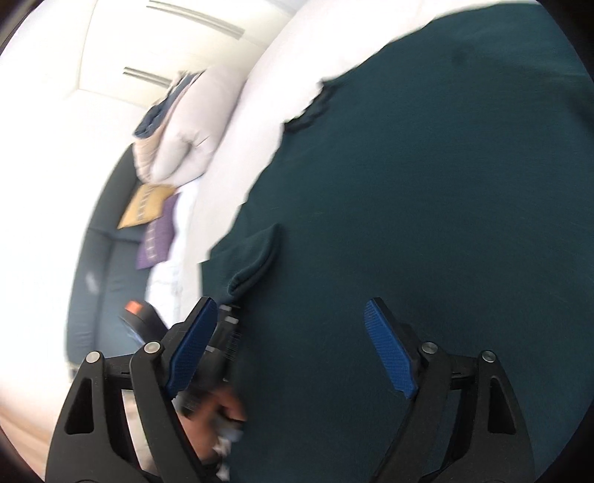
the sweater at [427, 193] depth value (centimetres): 12
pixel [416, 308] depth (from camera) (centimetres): 11
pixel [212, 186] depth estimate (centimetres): 73
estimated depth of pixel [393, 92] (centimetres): 15
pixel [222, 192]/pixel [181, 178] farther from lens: pixel [181, 178]
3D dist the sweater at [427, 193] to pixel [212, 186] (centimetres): 72
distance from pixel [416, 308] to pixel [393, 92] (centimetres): 17
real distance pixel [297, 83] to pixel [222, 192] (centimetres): 33
